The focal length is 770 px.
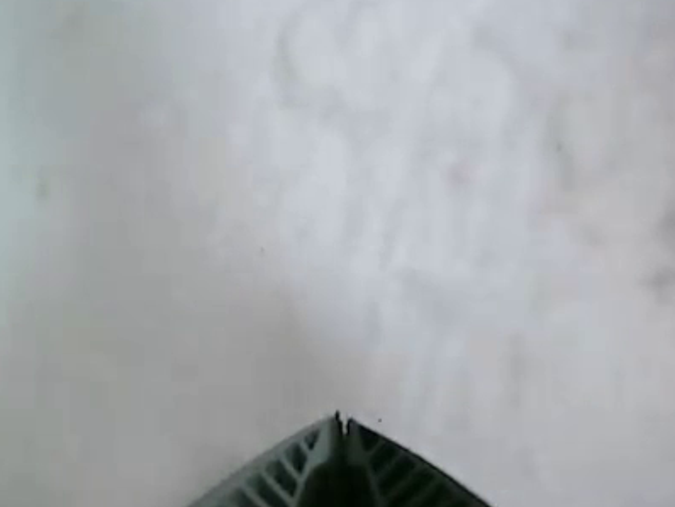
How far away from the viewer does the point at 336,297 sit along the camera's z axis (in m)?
0.143

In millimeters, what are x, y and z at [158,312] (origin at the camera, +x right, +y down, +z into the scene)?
(-34, 12, 150)

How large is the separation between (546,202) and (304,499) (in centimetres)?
6.8

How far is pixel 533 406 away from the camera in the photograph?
135 mm

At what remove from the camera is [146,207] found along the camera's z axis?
0.152 meters

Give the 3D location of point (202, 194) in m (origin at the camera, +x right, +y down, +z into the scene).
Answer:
(-0.026, -0.011, 0.150)

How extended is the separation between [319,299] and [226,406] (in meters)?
0.027

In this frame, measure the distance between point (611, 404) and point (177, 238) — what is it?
0.086 m

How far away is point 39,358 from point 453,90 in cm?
9.5

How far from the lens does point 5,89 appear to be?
16.0 centimetres

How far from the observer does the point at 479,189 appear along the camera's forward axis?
0.139 m

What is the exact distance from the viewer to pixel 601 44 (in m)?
0.136

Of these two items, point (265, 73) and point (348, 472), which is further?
point (265, 73)

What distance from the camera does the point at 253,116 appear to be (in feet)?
0.488

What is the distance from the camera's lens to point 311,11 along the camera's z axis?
14.8 centimetres

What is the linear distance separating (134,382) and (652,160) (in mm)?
104

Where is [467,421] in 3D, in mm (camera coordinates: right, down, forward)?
(23, 30, 138)

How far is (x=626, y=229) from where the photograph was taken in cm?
13.4

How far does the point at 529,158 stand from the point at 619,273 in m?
0.026

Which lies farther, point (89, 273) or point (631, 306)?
point (89, 273)
